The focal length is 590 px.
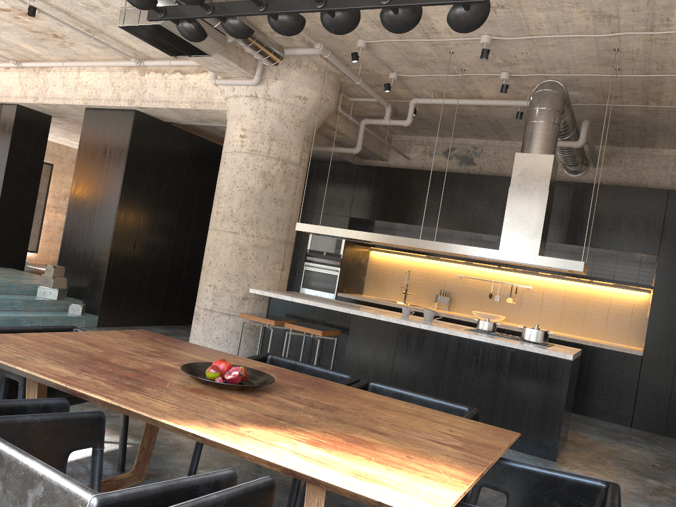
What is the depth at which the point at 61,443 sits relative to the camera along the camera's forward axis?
2.03m

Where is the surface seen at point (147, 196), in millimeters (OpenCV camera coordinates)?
(-2741, -822, 8425)

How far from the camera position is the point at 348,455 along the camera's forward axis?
1964 millimetres

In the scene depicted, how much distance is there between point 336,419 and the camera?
94.5 inches

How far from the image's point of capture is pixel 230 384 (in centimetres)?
250

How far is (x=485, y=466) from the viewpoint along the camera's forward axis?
2.11 m

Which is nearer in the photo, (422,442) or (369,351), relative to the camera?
(422,442)

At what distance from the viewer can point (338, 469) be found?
1820 millimetres

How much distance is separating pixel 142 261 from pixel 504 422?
5580 mm

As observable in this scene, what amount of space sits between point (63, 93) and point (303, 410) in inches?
307

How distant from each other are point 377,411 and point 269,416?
593 millimetres

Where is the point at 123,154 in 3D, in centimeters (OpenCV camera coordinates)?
(-294, -135, 803)

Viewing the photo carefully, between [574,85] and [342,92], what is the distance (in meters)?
2.68

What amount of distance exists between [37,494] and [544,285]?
8.35 metres

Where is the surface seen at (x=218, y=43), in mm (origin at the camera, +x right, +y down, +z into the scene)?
(-1041, -1837, 5116)

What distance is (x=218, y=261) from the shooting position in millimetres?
6918

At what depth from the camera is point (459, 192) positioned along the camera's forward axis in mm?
8560

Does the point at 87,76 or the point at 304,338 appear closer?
the point at 304,338

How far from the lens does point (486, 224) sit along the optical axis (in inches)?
328

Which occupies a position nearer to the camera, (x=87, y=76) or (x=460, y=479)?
(x=460, y=479)

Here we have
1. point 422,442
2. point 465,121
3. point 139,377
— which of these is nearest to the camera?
point 422,442

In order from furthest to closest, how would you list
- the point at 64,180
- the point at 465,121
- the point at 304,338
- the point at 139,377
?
1. the point at 64,180
2. the point at 465,121
3. the point at 304,338
4. the point at 139,377

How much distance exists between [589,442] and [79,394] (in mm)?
5495
